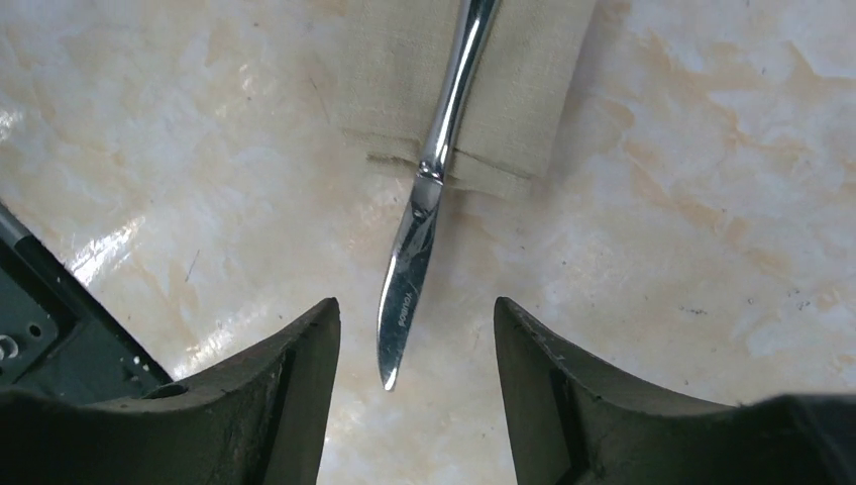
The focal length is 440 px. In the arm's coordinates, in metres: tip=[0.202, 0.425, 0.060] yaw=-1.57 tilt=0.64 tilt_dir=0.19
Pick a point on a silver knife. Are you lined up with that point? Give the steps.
Silver knife: at (414, 237)
Going straight down, the gripper lands at: (425, 285)
Error right in the image ≈ -0.004 m
Error up in the image ≈ 0.019 m
Image right, in the arm's axes = (cos(yaw), sin(yaw)) = (cos(-1.57), sin(-1.57)) = (0.001, -1.000)
Image up, in the arm's axes = (-sin(yaw), cos(yaw)) = (1.000, 0.001)
Move = error right × image right + error up × image up = -0.004 × (0.001, -1.000) + 0.019 × (1.000, 0.001) = (0.019, 0.004) m
Goal = tip + move = (0.202, 0.425) + (0.019, 0.004) = (0.221, 0.429) m
Distance to move = √(0.019² + 0.004²) = 0.019 m
Lined up (within 0.02 m)? 0.019 < 0.02, so yes
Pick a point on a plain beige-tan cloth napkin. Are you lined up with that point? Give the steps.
Plain beige-tan cloth napkin: at (400, 29)
Going straight down, the gripper lands at: (425, 285)
Error right in the image ≈ -0.009 m
Error up in the image ≈ 0.091 m
Image right, in the arm's axes = (cos(yaw), sin(yaw)) = (cos(-1.57), sin(-1.57)) = (0.001, -1.000)
Image up, in the arm's axes = (-sin(yaw), cos(yaw)) = (1.000, 0.001)
Move = error right × image right + error up × image up = -0.009 × (0.001, -1.000) + 0.091 × (1.000, 0.001) = (0.091, 0.009) m
Goal = tip + move = (0.202, 0.425) + (0.091, 0.009) = (0.293, 0.434) m
Distance to move = √(0.091² + 0.009²) = 0.091 m
Lined up (within 0.02 m)? 0.091 ≥ 0.02, so no
